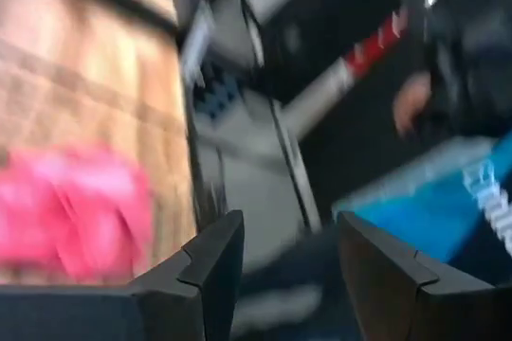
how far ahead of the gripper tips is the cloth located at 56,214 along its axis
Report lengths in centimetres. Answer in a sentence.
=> Measured along the approach axis, the fingertips are short of the cloth located at 56,214 by 16 cm.
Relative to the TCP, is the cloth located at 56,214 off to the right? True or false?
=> false
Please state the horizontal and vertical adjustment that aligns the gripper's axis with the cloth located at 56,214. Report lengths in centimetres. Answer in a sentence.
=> Aligning the claw with the cloth located at 56,214 in the gripper frame takes 21 cm left and 8 cm down.
